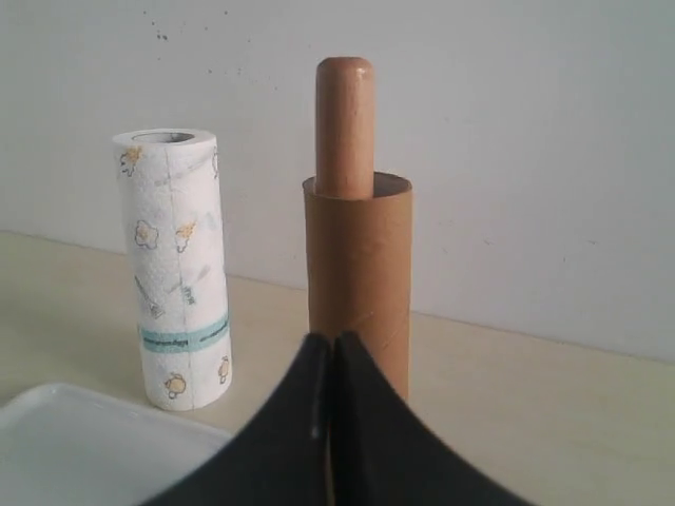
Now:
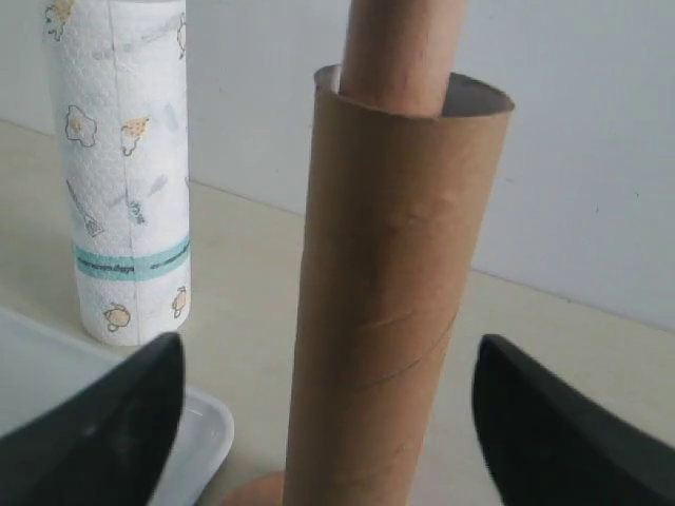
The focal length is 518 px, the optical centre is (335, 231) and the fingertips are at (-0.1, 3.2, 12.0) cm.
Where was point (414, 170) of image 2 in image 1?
[359, 227]
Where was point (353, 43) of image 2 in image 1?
[320, 166]
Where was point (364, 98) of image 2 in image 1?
[328, 193]
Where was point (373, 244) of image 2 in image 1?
[344, 271]
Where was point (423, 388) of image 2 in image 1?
[396, 366]
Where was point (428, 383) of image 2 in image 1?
[400, 364]
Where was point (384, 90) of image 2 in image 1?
[337, 187]
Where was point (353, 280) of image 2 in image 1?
[337, 295]
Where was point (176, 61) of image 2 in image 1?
[212, 181]
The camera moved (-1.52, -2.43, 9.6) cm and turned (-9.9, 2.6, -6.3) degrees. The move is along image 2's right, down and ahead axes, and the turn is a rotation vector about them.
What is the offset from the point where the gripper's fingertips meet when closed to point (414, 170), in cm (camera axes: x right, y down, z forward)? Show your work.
Match in image 1: (359, 227)
Lens distortion: small
Without the rotation = (359, 227) rotated by (9.9, -2.6, 6.3) degrees = (341, 138)
Shift in x = 341 - 414 = -73 px
Pixels from centre = 341 - 335 = 6 px
Depth = (focal length × move right - pixels from centre × move ahead) / shift = (518 × (-1.52) - 6 × 9.6) / (-73) = (-787.36 - 57.6) / (-73) = -844.96 / (-73) = 11.6 cm
Right of the camera = (x - centre x) × depth / focal length = (414 - 335) × 11.6 / 518 = 1.8 cm
Down from the camera = (y - centre y) × depth / focal length = (170 - 231) × 11.6 / 518 = -1.4 cm
Offset = (right, down, depth) - fingertips = (1.8, -1.4, 11.6) - (-0.1, 3.2, 12.0) = (1.9, -4.6, -0.4) cm
Between the fingers? no
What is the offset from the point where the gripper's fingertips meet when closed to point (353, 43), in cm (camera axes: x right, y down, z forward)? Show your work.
Match in image 1: (320, 166)
Lens distortion: small
Without the rotation = (320, 166) rotated by (9.9, -2.6, 6.3) degrees = (308, 69)
Shift in x = 308 - 353 = -45 px
Pixels from centre = 308 - 335 = -27 px
Depth = (focal length × move right - pixels from centre × move ahead) / shift = (518 × (-1.52) - (-27) × 9.6) / (-45) = (-787.36 - (-259.2)) / (-45) = -528.16 / (-45) = 11.7 cm
Right of the camera = (x - centre x) × depth / focal length = (353 - 335) × 11.7 / 518 = 0.4 cm
Down from the camera = (y - centre y) × depth / focal length = (43 - 231) × 11.7 / 518 = -4.2 cm
Offset = (right, down, depth) - fingertips = (0.4, -4.2, 11.7) - (-0.1, 3.2, 12.0) = (0.5, -7.4, -0.3) cm
Between the fingers? no
